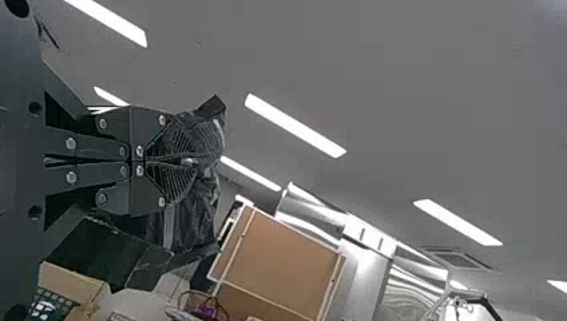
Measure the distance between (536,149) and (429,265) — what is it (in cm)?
333.1

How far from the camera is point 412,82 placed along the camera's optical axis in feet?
7.198

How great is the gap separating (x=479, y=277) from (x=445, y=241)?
4.119ft

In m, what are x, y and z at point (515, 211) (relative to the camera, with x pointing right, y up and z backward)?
(2.377, -0.550, -2.998)

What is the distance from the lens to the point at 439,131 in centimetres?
251.1

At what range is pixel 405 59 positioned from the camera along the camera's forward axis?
205.0 centimetres

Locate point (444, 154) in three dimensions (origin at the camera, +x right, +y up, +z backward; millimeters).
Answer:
(1481, 46, -2722)

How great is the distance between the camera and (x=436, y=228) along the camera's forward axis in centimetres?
400.9

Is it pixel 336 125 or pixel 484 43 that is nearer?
pixel 484 43

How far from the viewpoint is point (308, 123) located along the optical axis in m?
3.274

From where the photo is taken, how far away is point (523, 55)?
168.4 cm

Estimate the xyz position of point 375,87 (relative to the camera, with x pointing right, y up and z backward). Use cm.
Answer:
(72.6, 59.6, -240.3)

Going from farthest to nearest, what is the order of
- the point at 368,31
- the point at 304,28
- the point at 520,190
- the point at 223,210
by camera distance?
the point at 223,210
the point at 520,190
the point at 304,28
the point at 368,31

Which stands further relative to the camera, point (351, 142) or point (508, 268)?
point (508, 268)

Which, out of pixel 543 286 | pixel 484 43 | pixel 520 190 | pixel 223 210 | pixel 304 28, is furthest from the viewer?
pixel 223 210

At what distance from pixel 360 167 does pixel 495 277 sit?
3119mm

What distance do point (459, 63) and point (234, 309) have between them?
306.5 centimetres

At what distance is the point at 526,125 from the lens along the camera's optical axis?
2.080 meters

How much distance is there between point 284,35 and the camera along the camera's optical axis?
2.331m

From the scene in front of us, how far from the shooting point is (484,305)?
2517 mm

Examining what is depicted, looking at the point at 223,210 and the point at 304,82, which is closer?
the point at 304,82

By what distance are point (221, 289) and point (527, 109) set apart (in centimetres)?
314.3

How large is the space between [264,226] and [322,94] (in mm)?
1689
